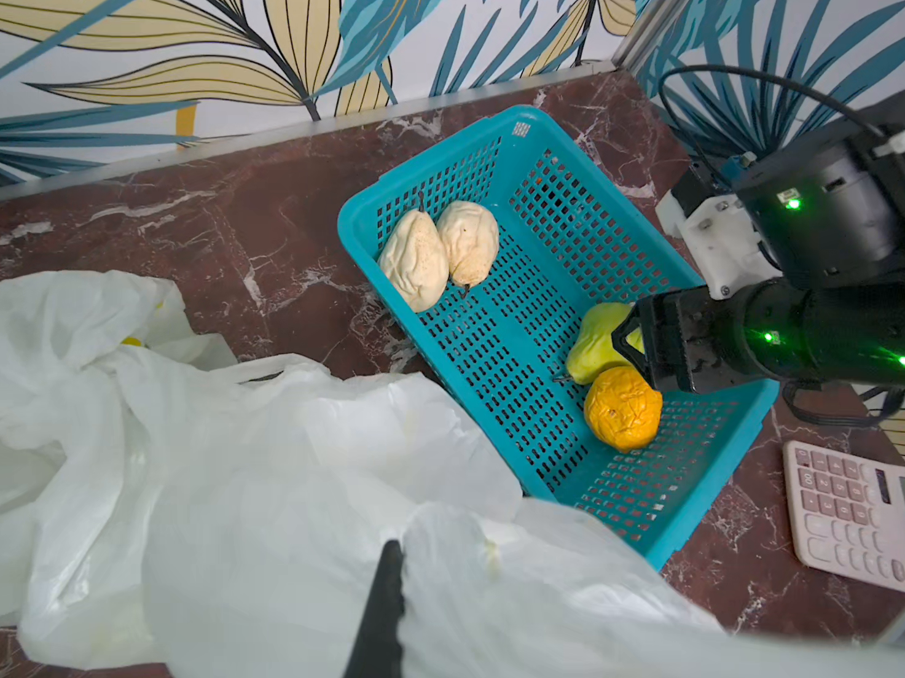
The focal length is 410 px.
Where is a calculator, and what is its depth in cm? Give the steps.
Pixel: (870, 521)
Edge pixels: (861, 580), (887, 463)
Apparent size = sqrt((887 - 861)^2 + (580 - 463)^2) = 120 px
Real size ≈ 12.8 cm
Distance = focal length * real size / apparent size = 410 * 12.8 / 120 = 43.7 cm
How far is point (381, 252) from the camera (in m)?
0.41
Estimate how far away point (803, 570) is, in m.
0.42
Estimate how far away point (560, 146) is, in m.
0.43
